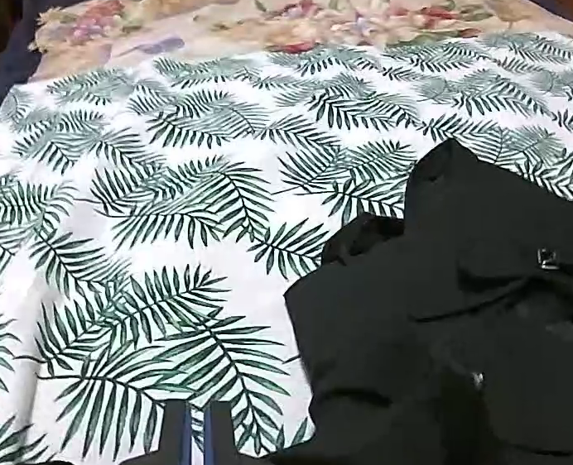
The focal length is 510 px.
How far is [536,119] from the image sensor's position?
23.53 inches

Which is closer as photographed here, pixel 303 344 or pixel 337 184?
pixel 303 344

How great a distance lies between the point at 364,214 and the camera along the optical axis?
418mm

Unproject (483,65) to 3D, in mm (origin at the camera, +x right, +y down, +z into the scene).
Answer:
(325, -271, 752)

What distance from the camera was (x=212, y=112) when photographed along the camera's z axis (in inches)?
25.60

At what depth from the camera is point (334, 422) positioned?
25.6 centimetres

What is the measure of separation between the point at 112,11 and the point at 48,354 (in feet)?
3.781

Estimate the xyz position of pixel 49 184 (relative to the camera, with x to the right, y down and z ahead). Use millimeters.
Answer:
(-265, -60, 531)

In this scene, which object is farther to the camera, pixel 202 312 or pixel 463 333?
pixel 202 312

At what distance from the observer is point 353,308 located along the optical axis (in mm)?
331

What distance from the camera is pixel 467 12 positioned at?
1.068 meters

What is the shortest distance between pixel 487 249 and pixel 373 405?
167 millimetres

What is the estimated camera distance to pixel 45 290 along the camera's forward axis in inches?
14.61

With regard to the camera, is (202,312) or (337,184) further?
(337,184)

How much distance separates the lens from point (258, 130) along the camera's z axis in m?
0.601

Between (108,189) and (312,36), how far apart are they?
0.613 m

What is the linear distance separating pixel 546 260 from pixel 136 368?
32.0 cm

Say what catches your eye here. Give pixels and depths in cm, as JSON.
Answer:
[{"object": "palm-print bedspread", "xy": [122, 197], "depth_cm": 49.5}]
